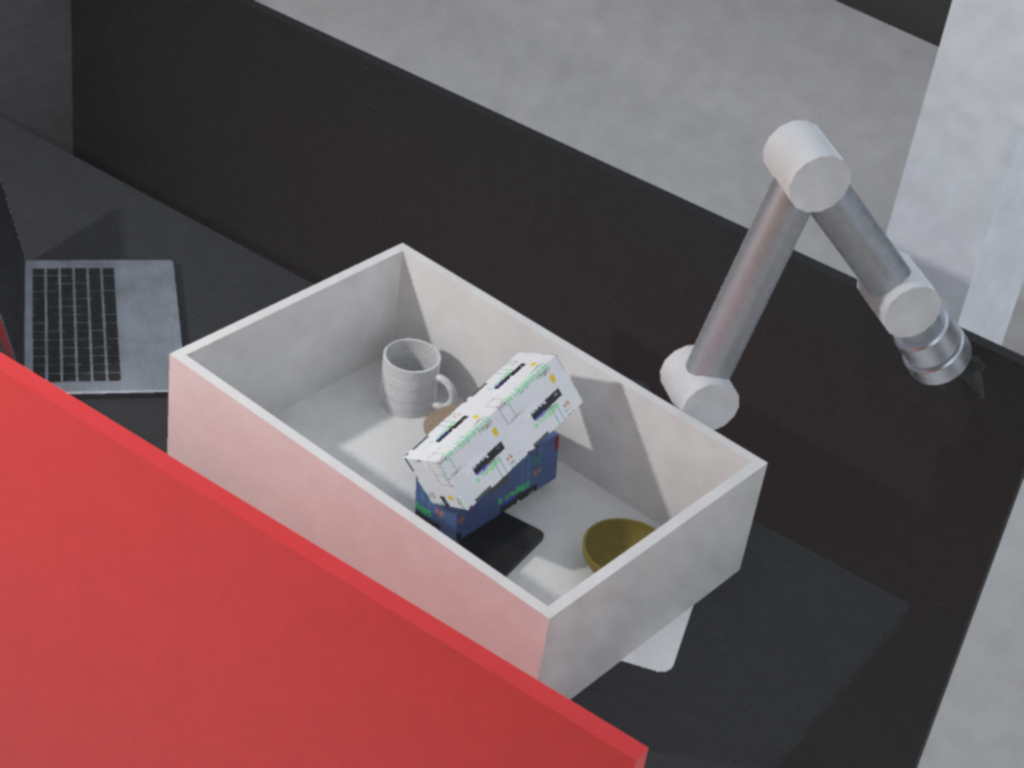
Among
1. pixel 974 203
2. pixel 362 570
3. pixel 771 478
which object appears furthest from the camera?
pixel 974 203

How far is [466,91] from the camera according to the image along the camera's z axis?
4915 millimetres

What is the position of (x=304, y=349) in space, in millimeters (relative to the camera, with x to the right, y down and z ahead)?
(-267, -44, 2440)

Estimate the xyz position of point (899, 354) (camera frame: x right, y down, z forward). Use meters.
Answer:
(0.500, -0.038, 2.446)

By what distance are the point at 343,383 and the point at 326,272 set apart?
25.16 inches

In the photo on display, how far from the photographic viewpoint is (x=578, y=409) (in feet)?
7.857

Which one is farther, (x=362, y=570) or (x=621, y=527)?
(x=621, y=527)

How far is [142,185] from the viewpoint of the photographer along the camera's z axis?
130.90 inches

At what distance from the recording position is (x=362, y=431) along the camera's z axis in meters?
2.454

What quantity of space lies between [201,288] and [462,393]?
1.390 ft

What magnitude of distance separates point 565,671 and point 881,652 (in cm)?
86.1

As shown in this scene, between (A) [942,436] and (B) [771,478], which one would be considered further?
(B) [771,478]

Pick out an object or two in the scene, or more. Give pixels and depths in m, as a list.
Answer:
- box [493, 430]: 2.226 m
- mug [412, 379]: 2.450 m

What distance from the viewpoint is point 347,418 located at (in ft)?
8.110

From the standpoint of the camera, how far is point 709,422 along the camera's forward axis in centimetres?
231.8

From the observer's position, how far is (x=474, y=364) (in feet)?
8.187

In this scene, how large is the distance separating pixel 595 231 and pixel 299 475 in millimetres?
761

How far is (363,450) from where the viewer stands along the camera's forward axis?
2.423 meters
